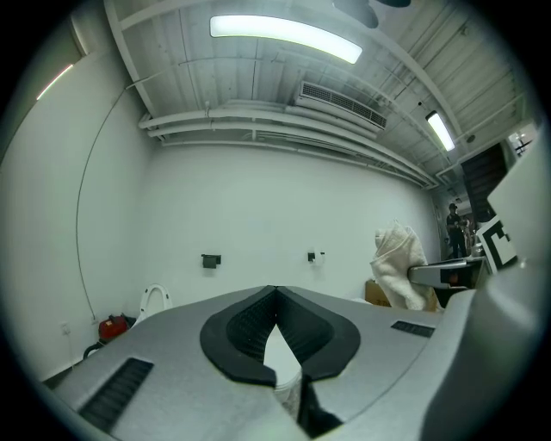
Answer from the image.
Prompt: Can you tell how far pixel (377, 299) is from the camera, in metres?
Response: ~1.32 m

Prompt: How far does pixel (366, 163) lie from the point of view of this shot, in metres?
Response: ~2.05 m

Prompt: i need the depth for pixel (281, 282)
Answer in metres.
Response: ~1.42 m

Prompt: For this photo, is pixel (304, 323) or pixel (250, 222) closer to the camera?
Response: pixel (304, 323)

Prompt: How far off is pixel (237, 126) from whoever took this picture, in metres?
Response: ~1.41 m

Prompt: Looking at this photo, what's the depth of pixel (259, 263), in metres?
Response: ~1.44 m

